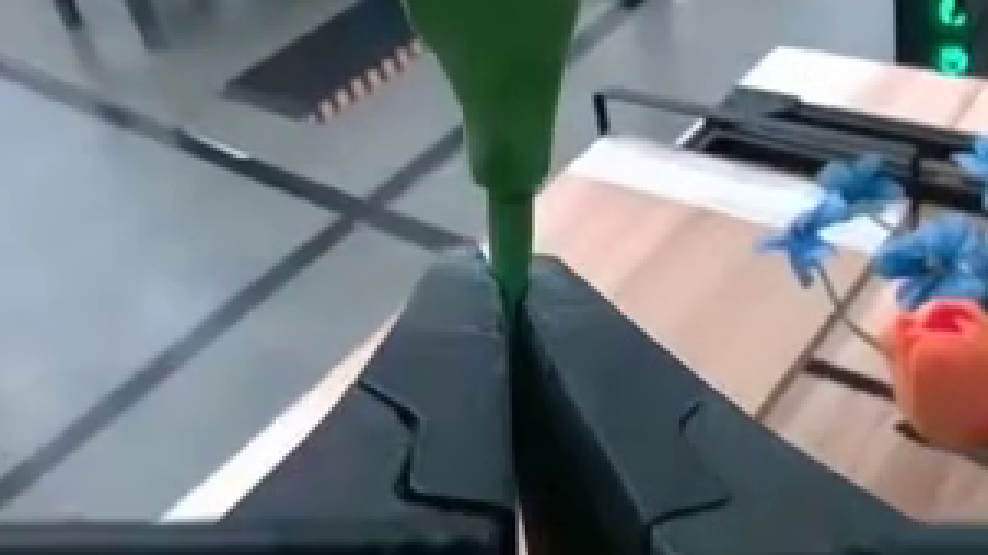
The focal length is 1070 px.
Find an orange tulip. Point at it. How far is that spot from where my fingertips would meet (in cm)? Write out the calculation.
Where the fingertips would meet: pixel (515, 312), depth ≈ 11.0 cm
Orange tulip: pixel (960, 366), depth ≈ 28.0 cm
Ahead = object depth - fingertip depth = 28.0 - 11.0 = 17.0 cm
Right of the fingertips ≈ 13.4 cm
Down from the fingertips ≈ 4.4 cm
Straight-line distance = sqrt(ahead^2 + right^2 + down^2) = sqrt(17.0^2 + 13.4^2 + 4.4^2) = 22.1 cm
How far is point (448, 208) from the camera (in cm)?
246.1
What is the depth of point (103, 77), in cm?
349.3
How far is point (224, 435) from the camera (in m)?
1.996
